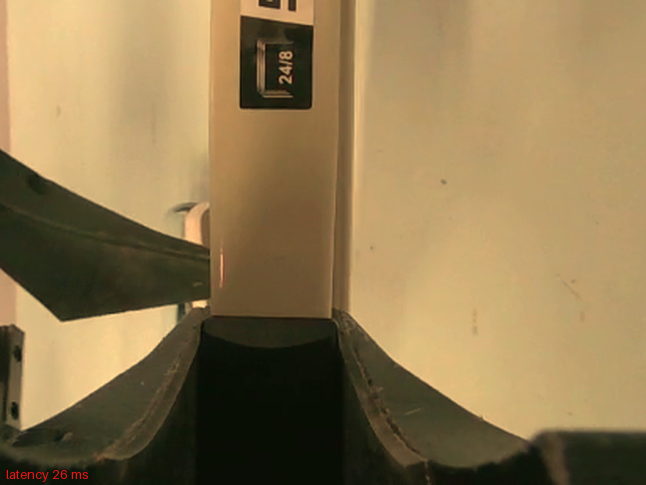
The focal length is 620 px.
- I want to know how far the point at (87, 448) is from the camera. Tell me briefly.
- 67 millimeters.
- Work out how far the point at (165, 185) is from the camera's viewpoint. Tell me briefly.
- Around 374 millimeters.
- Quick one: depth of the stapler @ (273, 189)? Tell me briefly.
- The stapler @ (273, 189) sits about 117 millimeters away.
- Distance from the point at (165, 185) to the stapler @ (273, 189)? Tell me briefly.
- Approximately 273 millimeters.
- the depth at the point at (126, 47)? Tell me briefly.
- Approximately 394 millimeters.
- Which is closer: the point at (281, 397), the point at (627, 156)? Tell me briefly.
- The point at (281, 397) sits closer.
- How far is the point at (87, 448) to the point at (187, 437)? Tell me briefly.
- Just about 41 millimeters.
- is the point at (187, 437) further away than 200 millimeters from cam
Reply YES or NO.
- NO
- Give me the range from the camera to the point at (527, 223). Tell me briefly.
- That's 223 millimeters.
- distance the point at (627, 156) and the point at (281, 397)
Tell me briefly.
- 145 millimeters or so.
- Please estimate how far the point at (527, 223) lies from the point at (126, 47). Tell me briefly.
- They're about 292 millimeters apart.
